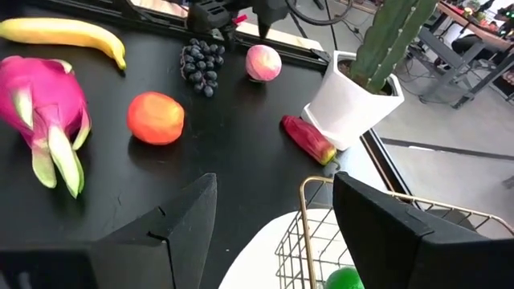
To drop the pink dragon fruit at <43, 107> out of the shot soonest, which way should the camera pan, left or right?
right
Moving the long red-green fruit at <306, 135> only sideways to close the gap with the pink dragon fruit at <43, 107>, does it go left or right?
left
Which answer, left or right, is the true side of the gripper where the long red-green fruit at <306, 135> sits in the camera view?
right
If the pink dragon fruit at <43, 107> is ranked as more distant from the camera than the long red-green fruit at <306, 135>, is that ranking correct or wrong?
wrong
